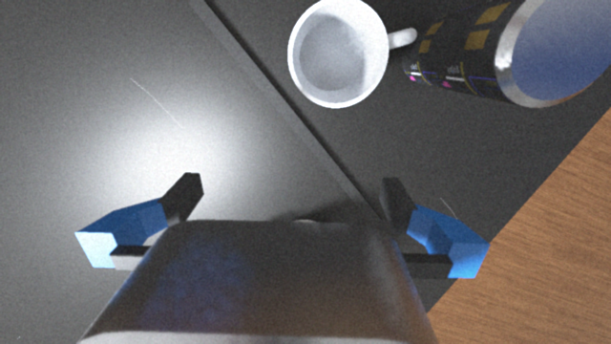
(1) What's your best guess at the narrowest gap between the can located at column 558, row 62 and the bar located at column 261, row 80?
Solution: Around 4.1 inches
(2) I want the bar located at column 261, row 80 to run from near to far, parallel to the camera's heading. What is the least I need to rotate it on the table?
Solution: Around 41°
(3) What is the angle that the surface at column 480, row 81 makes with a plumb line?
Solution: Around 0°
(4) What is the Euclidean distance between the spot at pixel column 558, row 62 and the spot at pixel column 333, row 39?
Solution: Around 6.2 inches
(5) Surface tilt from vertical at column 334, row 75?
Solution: Around 90°
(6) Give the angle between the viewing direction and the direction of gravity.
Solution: Around 24°
